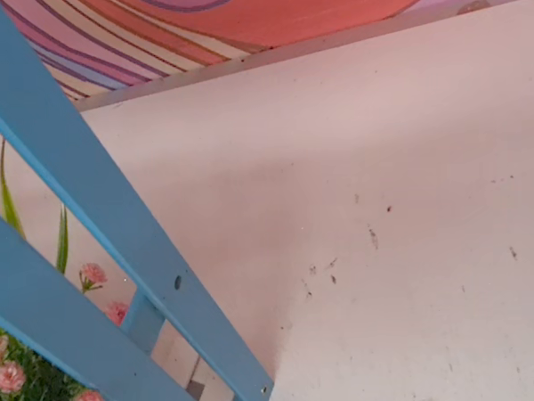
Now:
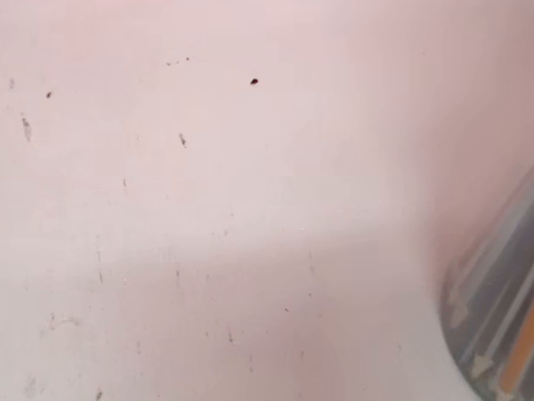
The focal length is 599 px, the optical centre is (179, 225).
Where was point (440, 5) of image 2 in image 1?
out of view
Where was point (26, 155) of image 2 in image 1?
[375, 260]
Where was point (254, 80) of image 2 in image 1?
out of view
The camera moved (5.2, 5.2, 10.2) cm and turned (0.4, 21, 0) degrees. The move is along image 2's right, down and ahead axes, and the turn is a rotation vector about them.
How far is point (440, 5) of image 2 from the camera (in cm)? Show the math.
Same point in image 1: out of view, so can't triangulate
Depth ≈ 29.7 cm
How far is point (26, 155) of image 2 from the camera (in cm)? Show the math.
Same point in image 1: (375, 260)
Lens distortion: small
Corrected for the turn = (375, 260) rotated by (-0.4, -21, 0) degrees = (149, 262)
Parallax in x = 149 − 26 = 123 px
Pixels from centre = 149 − 179 = -30 px
Depth = (focal length × move right − pixels from centre × move ahead) / parallax = (599 × 5.2 − (-30) × 10.2) / 123 = (3114.8 − (-306)) / 123 = 3420.8 / 123 = 27.8 cm
